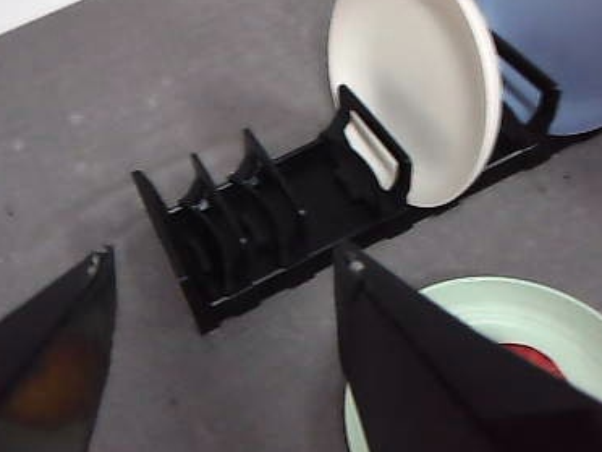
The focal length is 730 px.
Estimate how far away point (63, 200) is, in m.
0.70
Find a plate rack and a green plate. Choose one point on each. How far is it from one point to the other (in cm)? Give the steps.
Plate rack: at (279, 216), depth ~ 61.1 cm
Green plate: at (578, 318), depth ~ 50.8 cm
Offset in the image plane ~ 20.6 cm
Depth offset = 61.1 - 50.8 = 10.3 cm
Distance = sqrt(offset in the image plane**2 + depth offset**2) = sqrt(20.6**2 + 10.3**2) = 23.0 cm
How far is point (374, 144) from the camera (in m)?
0.62
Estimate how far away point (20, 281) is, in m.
0.65
